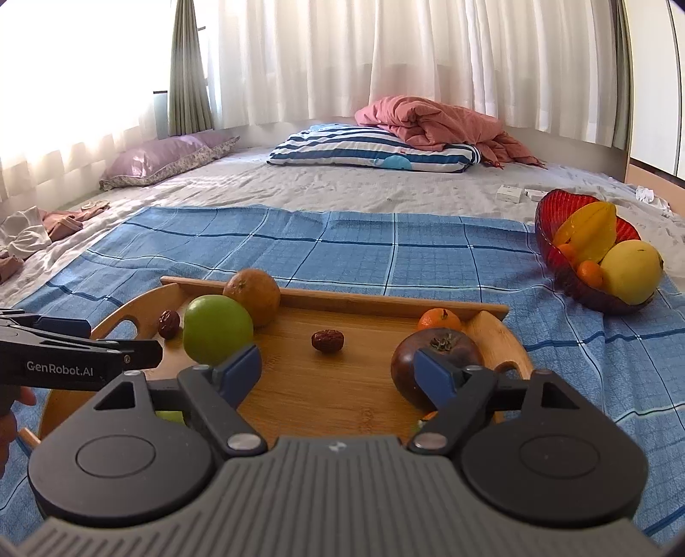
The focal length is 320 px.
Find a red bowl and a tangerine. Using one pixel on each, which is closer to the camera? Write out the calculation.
Red bowl: pixel (552, 232), depth ≈ 36.7 cm
Tangerine: pixel (439, 319), depth ≈ 25.0 cm
Depths: 25.0 < 36.7
Closer to the camera: tangerine
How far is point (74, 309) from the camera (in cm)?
31.9
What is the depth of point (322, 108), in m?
1.43
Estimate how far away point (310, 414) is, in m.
0.21
